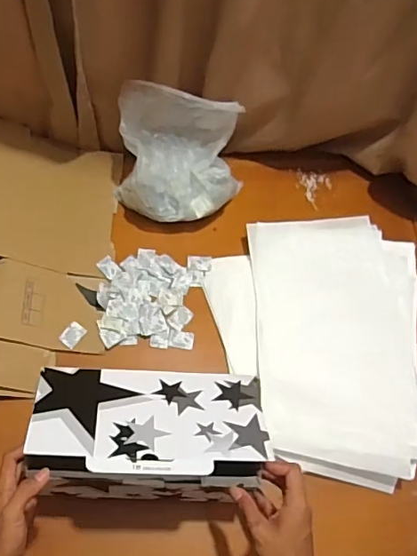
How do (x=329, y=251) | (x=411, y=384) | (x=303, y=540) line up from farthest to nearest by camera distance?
(x=329, y=251) > (x=411, y=384) > (x=303, y=540)

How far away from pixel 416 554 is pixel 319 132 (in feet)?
2.29

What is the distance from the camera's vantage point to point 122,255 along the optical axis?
0.87 m

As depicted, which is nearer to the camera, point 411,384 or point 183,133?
point 411,384

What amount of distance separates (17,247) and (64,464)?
41.4cm

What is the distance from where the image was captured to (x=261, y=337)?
0.82m

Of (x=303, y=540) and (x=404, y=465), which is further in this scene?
(x=404, y=465)

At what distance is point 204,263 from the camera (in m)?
0.89

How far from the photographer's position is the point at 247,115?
0.94 metres

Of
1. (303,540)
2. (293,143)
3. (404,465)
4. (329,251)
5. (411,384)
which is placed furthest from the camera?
(293,143)

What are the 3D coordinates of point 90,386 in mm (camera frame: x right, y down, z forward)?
(-151, 139, 615)

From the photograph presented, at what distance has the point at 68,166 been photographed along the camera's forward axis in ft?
3.04

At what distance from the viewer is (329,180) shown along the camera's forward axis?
1038mm

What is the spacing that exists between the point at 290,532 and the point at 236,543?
0.577 feet

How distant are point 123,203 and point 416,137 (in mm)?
482

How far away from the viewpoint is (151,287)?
843mm

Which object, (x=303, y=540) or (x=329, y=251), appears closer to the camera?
(x=303, y=540)

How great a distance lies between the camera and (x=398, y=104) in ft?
2.99

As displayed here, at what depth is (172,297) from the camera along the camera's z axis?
84.1 cm

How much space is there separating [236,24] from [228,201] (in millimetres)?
261

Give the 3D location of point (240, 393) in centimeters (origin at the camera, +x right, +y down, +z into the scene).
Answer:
(4.0, 15.0, 63.8)

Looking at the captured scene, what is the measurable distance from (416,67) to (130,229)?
1.627 feet

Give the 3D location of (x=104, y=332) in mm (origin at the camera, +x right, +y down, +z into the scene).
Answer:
(-167, 88, 786)
